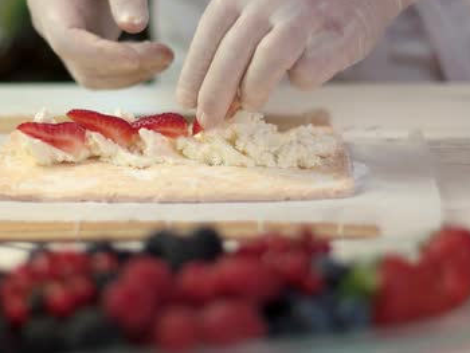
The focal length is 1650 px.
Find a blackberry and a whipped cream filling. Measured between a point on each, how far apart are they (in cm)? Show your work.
Blackberry: at (89, 330), depth ~ 63.3 cm
Whipped cream filling: at (202, 146), depth ~ 91.7 cm
Gap in the image plane ~ 8.1 cm
Depth gap = 91.7 - 63.3 = 28.4 cm
Straight-line distance = sqrt(gap in the image plane**2 + depth gap**2) = sqrt(8.1**2 + 28.4**2) = 29.5 cm
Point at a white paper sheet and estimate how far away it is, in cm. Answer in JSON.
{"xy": [376, 193], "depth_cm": 87.3}
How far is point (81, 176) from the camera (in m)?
0.888
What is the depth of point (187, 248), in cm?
68.0
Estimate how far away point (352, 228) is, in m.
0.818
